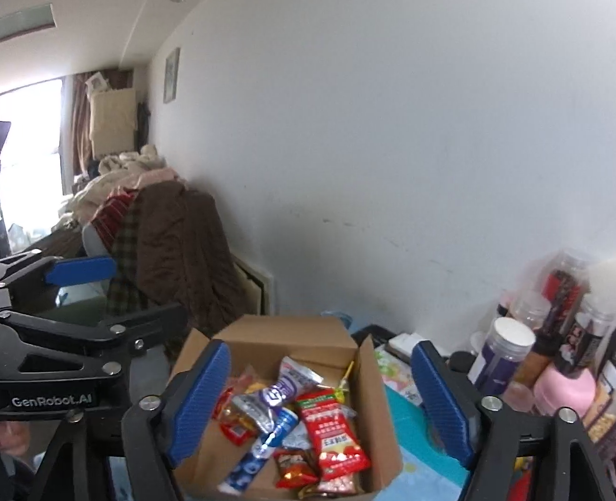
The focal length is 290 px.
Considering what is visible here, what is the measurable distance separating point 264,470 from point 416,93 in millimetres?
661

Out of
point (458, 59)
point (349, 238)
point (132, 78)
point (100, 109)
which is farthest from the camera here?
point (132, 78)

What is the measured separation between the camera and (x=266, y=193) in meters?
0.913

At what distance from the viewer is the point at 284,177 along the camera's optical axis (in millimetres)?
825

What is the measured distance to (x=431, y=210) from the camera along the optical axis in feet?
1.641

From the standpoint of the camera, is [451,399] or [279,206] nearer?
[451,399]

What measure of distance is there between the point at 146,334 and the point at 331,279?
659 mm

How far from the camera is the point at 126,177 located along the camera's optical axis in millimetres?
1580

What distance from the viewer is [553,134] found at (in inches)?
11.54

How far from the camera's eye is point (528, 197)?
0.353 metres

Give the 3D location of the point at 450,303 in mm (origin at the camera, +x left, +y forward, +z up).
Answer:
(-272, 501, -101)

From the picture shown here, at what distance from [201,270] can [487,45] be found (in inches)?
36.60

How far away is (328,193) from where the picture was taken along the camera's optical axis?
0.701 meters

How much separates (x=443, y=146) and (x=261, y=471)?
0.585 m

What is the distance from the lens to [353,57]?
0.545 meters

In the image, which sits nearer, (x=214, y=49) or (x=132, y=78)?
(x=214, y=49)

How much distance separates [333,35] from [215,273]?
2.559ft

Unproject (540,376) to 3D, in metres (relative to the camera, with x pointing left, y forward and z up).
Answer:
(-0.341, 0.293, -0.181)

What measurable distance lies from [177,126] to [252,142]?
99.5cm

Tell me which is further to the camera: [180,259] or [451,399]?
[180,259]

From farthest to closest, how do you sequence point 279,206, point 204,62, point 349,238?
point 204,62 > point 279,206 > point 349,238

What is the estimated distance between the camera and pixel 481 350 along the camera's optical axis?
27.9cm

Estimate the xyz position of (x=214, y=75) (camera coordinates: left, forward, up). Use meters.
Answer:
(0.420, 1.073, 0.781)
